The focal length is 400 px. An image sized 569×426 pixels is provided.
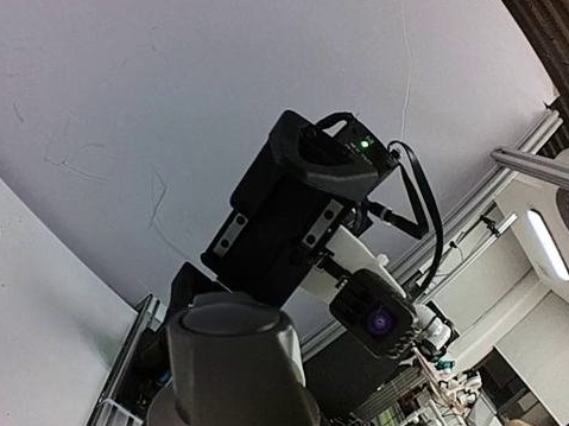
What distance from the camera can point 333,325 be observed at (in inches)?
31.77

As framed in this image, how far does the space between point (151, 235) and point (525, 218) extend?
14.158 feet

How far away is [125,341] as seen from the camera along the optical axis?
647mm

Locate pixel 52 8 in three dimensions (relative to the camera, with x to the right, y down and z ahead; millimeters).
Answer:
(-422, -383, 598)

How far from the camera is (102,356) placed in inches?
22.49

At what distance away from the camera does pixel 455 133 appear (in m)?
0.73

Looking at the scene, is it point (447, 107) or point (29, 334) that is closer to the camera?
point (29, 334)

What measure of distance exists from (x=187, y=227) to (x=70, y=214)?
0.23 m

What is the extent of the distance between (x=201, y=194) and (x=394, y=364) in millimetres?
1184

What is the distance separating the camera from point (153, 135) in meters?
0.69

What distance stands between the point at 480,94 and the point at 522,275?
566.6 cm

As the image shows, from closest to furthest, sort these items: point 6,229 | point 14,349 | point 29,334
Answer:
point 14,349 → point 29,334 → point 6,229

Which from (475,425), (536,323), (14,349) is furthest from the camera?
(536,323)

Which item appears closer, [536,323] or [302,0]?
[302,0]

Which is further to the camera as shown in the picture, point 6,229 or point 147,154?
point 147,154

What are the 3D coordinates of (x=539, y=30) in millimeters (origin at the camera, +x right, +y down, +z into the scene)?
(1551, -1056, 1923)

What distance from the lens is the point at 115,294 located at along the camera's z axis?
2.364 feet

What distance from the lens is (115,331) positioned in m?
0.65

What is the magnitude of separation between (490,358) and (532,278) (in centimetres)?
132.8

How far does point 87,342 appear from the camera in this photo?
0.56m

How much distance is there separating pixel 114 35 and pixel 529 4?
227.7 centimetres

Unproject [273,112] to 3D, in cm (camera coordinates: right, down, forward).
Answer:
(-1.7, -17.6, 69.1)

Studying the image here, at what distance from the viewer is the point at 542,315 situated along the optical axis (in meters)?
4.78
